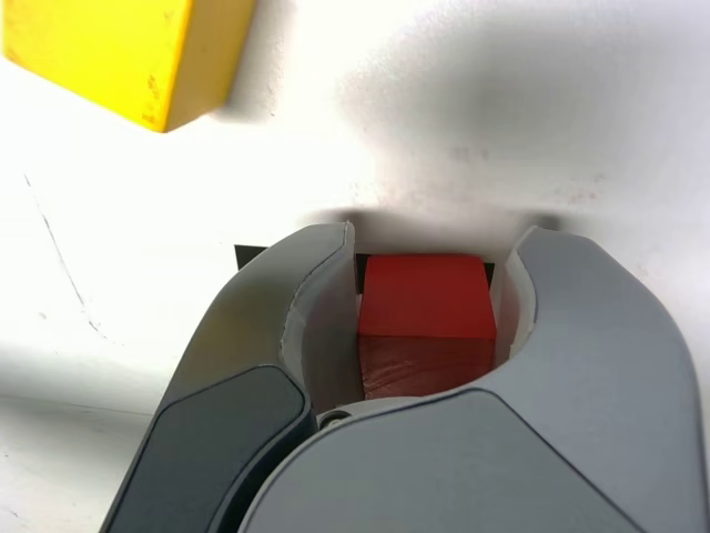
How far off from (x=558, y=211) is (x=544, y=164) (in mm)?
17

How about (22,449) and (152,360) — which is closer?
(152,360)

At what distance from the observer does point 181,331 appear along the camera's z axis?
0.195 meters

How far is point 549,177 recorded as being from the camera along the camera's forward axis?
13.6 cm

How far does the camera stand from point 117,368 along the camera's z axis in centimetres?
21.6

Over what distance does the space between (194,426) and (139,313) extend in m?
0.145

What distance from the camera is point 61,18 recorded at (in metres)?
0.094

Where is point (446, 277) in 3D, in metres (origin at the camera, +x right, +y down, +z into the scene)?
(0.031, 0.003, 0.142)

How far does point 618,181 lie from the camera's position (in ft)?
0.441

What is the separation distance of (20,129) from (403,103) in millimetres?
136

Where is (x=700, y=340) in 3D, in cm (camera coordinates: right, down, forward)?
(13.0, 2.7, 16.0)

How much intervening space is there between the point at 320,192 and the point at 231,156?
33 millimetres

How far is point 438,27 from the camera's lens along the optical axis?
11.9 cm

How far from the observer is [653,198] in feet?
0.445

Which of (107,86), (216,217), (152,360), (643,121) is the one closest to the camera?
(107,86)

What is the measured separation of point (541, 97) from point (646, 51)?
0.089 ft

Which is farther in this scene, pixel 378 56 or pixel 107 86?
pixel 378 56

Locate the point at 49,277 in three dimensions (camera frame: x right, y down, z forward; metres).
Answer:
(-0.134, 0.004, 0.190)

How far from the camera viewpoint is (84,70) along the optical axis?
0.326ft

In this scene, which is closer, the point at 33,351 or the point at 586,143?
the point at 586,143

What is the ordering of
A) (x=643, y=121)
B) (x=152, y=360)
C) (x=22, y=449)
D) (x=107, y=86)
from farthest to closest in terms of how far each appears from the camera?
1. (x=22, y=449)
2. (x=152, y=360)
3. (x=643, y=121)
4. (x=107, y=86)

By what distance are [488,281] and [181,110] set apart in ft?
0.379

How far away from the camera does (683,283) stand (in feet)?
0.489
